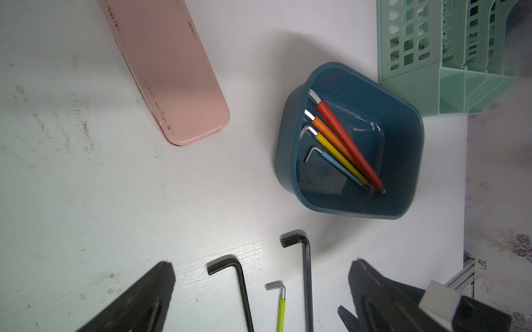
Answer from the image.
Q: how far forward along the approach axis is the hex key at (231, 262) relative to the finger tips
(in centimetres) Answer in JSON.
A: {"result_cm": 10.0}
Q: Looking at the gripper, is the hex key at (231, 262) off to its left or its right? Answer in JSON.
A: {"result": "left"}
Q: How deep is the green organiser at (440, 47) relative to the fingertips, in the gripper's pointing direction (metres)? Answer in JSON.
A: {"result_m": 0.245}
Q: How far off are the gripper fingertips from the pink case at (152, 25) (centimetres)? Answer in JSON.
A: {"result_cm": 20.9}
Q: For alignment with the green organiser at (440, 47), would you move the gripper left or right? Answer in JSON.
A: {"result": "right"}
